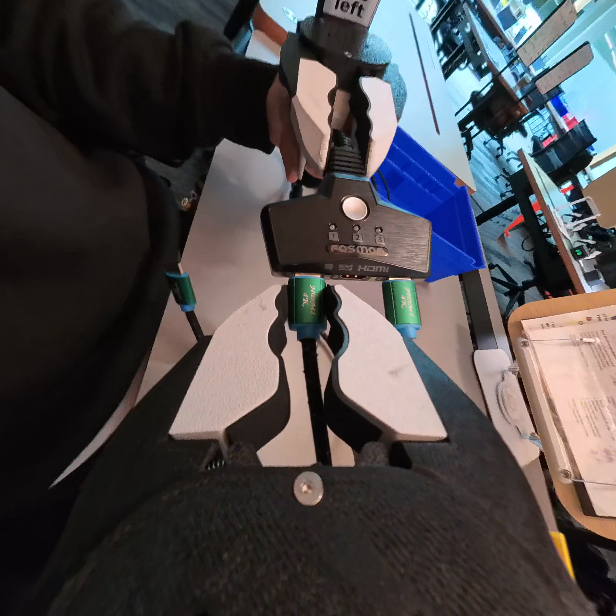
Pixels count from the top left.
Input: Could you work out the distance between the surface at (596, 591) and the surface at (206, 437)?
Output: Approx. 2339mm
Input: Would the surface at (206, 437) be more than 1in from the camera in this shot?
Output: Yep
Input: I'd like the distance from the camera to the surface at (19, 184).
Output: Approx. 156mm
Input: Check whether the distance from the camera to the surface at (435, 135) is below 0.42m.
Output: Nope
